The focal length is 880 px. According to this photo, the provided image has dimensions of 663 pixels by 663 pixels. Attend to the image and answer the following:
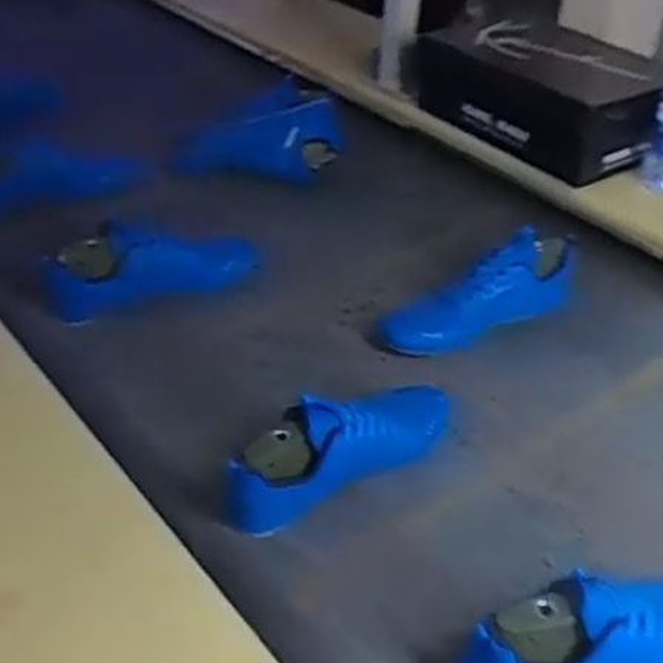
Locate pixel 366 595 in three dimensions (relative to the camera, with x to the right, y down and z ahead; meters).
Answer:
(0.030, 0.229, 0.754)

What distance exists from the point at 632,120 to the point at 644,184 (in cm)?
9.2

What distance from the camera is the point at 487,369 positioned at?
1005mm

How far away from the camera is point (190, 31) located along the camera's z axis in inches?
75.48

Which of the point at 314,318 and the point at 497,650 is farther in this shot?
the point at 314,318

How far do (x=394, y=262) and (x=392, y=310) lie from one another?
0.150 metres

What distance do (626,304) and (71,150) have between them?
2.758 feet

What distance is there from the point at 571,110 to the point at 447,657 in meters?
0.843

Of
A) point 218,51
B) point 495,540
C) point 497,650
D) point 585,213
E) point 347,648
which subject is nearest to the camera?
point 497,650

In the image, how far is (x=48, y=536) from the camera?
0.729 meters

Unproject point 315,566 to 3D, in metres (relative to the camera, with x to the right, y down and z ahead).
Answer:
(-0.014, 0.211, 0.780)

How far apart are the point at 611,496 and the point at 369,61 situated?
0.927 metres

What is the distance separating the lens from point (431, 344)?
40.20 inches

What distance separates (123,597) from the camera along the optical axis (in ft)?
2.257

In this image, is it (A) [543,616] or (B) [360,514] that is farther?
(B) [360,514]

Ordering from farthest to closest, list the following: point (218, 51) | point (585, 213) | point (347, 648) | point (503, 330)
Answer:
point (218, 51)
point (585, 213)
point (503, 330)
point (347, 648)

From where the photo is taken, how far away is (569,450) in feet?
3.014

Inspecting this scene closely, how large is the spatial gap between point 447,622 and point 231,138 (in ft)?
2.868

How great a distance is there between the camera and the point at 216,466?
0.860 meters

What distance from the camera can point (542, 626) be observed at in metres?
0.645

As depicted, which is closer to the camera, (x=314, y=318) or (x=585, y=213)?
(x=314, y=318)

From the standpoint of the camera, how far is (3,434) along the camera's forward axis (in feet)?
2.639

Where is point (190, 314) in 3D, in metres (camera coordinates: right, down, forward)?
(-0.182, -0.022, 1.128)
